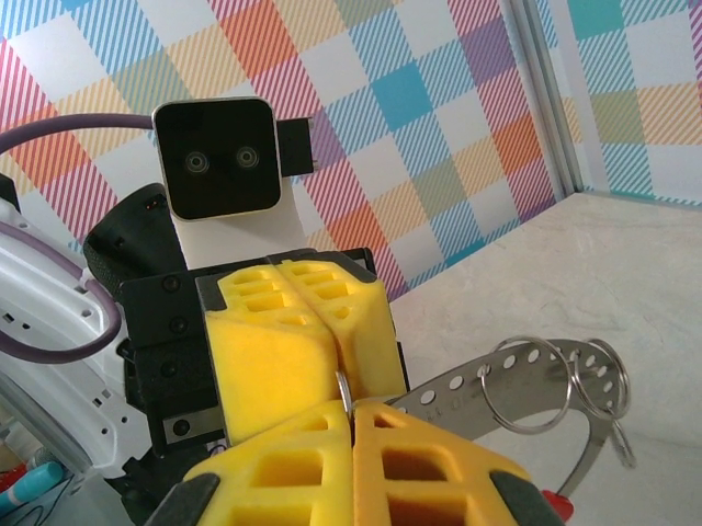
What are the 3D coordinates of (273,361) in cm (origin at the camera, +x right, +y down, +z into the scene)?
(-1.6, 2.1, 9.4)

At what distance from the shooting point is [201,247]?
6.65 inches

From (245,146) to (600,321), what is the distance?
490 mm

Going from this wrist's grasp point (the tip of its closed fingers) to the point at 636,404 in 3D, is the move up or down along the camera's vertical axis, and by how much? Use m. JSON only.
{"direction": "down", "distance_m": 0.094}

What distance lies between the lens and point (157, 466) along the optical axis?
16.04 inches

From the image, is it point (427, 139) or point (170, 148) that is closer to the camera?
point (170, 148)

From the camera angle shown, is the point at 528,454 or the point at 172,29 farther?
the point at 172,29

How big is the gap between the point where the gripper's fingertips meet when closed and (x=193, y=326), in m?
0.084

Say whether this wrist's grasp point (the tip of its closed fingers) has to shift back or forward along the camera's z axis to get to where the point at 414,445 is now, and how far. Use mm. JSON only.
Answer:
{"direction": "back", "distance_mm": 22}

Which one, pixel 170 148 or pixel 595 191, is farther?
pixel 595 191

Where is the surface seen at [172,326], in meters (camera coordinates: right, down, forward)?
(-0.061, 0.022, 0.152)

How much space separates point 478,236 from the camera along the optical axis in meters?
0.838

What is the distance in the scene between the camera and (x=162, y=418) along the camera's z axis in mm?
153

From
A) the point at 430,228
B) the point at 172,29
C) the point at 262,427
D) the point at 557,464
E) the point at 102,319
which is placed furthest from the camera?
the point at 430,228

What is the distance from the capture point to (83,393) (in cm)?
38.9

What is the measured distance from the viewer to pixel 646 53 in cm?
58.9

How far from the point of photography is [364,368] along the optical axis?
0.091 metres

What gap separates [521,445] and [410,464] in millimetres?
397

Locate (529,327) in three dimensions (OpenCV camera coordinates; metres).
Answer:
(0.232, 0.079, 0.544)

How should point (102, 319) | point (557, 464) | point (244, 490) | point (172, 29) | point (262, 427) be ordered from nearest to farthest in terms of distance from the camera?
1. point (244, 490)
2. point (262, 427)
3. point (102, 319)
4. point (557, 464)
5. point (172, 29)

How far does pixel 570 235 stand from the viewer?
0.684 meters

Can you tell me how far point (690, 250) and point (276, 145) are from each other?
588mm

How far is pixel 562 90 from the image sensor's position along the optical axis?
75.6 centimetres

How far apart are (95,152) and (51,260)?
391 millimetres

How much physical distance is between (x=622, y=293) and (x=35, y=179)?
2.655ft

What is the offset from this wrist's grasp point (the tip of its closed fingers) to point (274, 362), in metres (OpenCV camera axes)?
(-0.017, -0.014, 0.001)

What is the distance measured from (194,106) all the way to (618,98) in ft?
2.395
